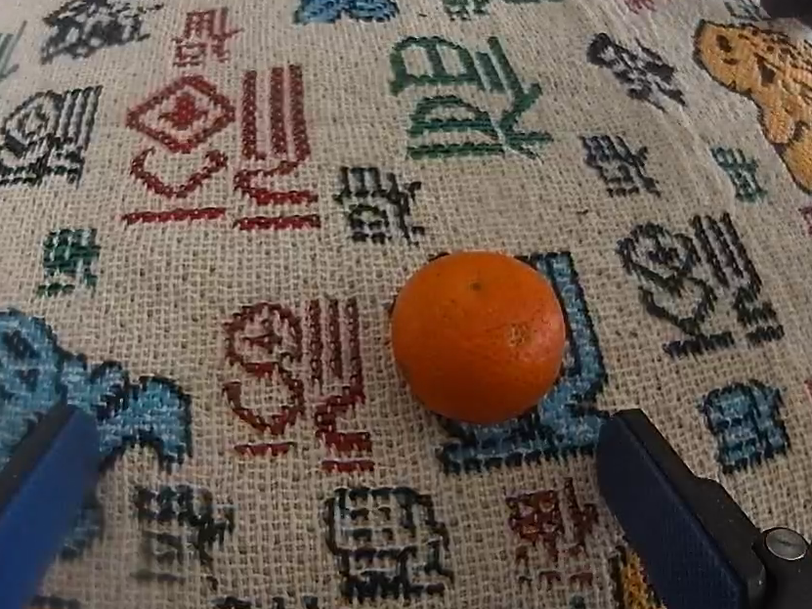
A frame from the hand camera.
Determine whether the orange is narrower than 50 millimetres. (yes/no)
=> yes
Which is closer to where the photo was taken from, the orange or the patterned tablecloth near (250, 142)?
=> the orange
